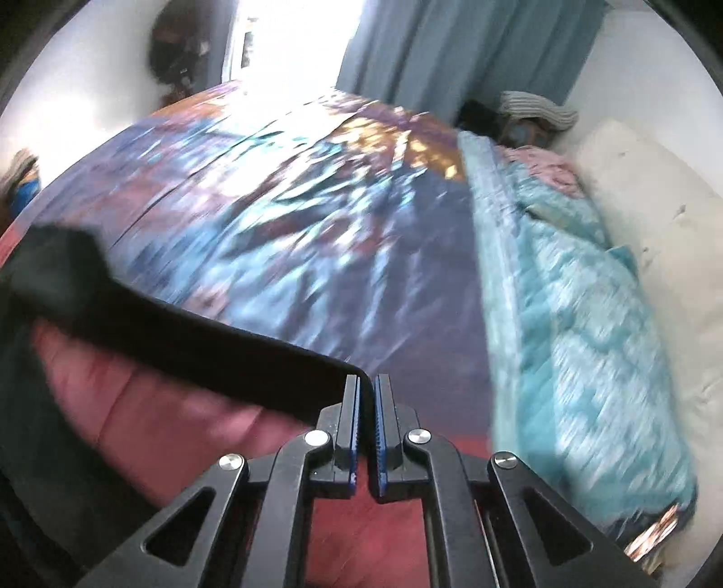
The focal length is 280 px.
pixel (452, 115) camera depth - 1485 mm
lens-to-pixel (389, 272) distance - 408 mm
pixel (421, 324) or pixel (572, 424) in front - pixel (572, 424)
camera-to-pixel (432, 320) distance - 376 mm
measured depth of pixel (454, 261) - 460 mm
pixel (352, 297) distance from viewpoint - 365 mm
